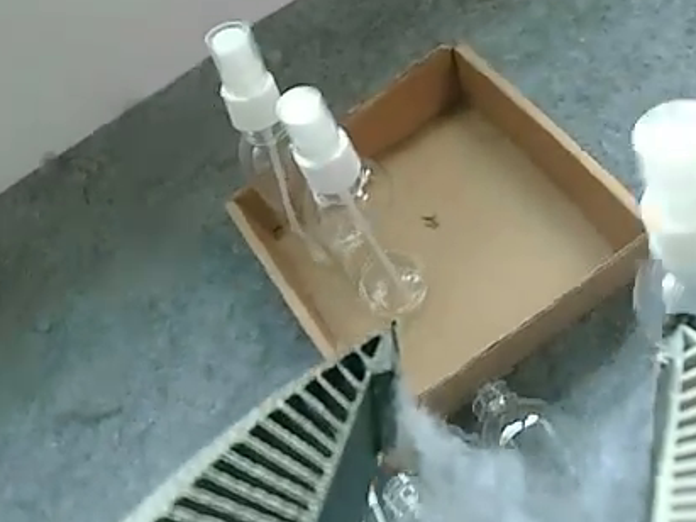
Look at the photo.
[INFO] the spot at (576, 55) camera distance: 42.8 cm
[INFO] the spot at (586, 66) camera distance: 42.2 cm
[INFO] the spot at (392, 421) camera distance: 12.9 cm
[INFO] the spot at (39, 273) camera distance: 47.4 cm
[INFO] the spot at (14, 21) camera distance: 44.7 cm
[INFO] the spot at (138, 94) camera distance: 51.6 cm
